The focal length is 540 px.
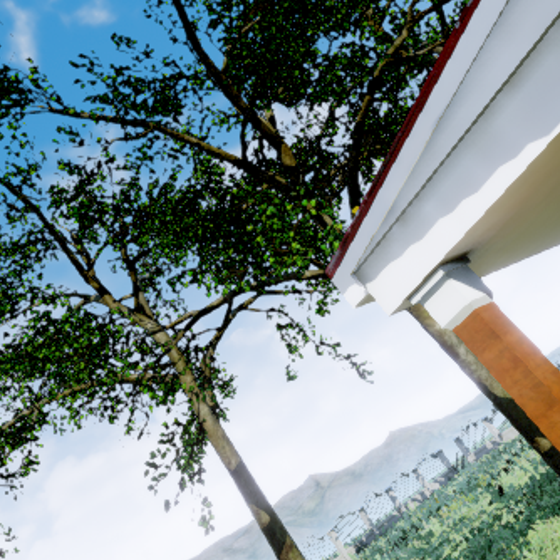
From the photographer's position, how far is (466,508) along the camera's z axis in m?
23.2

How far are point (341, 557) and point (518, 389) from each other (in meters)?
38.5

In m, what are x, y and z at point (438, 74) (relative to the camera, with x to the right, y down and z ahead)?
(0.53, -0.71, 1.79)

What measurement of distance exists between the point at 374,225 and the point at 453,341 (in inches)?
575

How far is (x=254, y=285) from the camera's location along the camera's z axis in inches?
709

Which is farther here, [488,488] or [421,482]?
[421,482]

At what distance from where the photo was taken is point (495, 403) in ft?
50.3

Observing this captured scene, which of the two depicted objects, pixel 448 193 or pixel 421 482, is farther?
pixel 421 482

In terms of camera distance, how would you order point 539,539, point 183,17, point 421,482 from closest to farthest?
point 539,539 → point 183,17 → point 421,482

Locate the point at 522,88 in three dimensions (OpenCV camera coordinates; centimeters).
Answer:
(74, -60, 165)

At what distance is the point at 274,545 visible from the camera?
26487 millimetres

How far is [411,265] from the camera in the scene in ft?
6.91

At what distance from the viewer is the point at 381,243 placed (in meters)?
2.18

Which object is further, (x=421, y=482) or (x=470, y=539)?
(x=421, y=482)

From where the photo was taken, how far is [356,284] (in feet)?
7.52

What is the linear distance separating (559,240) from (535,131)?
1.72 metres

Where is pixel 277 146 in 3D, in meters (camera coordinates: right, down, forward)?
(-0.13, -4.81, 18.30)

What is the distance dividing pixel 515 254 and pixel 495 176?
1073 millimetres

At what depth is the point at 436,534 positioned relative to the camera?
78.0ft

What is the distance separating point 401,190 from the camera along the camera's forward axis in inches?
80.0

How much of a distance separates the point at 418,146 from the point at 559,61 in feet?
1.66

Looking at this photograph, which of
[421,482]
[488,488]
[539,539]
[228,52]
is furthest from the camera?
[421,482]

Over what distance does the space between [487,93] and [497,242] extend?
77 cm
